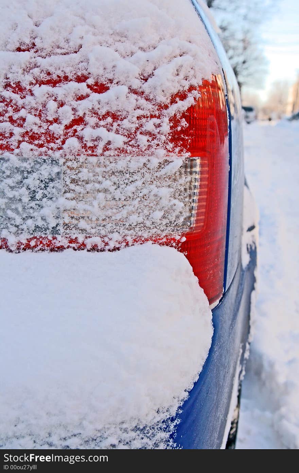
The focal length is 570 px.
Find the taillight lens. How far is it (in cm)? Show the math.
Pixel: (209, 187)
Endpoints: (209, 300), (213, 77)
Apparent size = √((213 - 209)² + (300 - 77)²) = 223 px
Real size ≈ 19.0 cm
Depth = focal length × real size / apparent size = 570 × 19.0 / 223 = 48.6 cm
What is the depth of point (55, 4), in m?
0.462
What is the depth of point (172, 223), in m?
0.471
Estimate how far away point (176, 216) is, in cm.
47.1
